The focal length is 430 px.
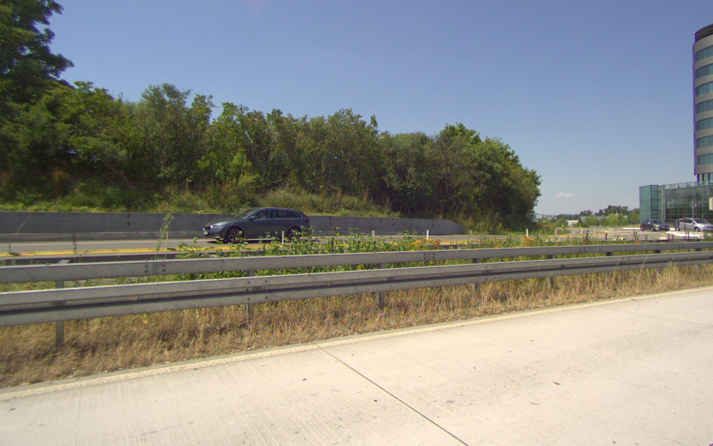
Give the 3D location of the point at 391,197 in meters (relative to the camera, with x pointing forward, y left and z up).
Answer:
(29.73, -2.46, 1.70)

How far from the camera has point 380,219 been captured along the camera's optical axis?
26.9 metres

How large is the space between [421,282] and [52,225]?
1640 centimetres

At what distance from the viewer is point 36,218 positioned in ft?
53.9

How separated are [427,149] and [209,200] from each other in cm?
1736

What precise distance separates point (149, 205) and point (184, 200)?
5.48 feet

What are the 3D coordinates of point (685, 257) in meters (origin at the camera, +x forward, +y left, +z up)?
(10.52, -8.12, -0.81)

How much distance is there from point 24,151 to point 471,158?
33894 millimetres

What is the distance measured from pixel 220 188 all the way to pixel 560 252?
1683 centimetres

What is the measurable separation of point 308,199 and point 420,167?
11909mm

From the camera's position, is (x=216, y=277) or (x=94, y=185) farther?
(x=94, y=185)

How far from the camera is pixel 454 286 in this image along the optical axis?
25.7 feet

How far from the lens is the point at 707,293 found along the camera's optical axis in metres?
8.29

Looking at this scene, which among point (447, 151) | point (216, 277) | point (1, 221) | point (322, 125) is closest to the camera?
point (216, 277)

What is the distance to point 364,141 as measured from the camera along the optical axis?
28493mm

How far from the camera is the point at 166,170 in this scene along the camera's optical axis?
69.4 ft

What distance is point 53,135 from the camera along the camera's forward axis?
18439mm

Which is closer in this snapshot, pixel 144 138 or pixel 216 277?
pixel 216 277

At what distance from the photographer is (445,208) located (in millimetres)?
35309

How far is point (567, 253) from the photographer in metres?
9.07

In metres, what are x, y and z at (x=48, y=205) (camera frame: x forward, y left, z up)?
(16.86, 12.09, 0.68)

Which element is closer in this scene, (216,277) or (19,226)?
(216,277)

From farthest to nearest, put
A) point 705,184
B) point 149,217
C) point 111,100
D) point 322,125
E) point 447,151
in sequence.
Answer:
point 705,184 → point 447,151 → point 322,125 → point 111,100 → point 149,217
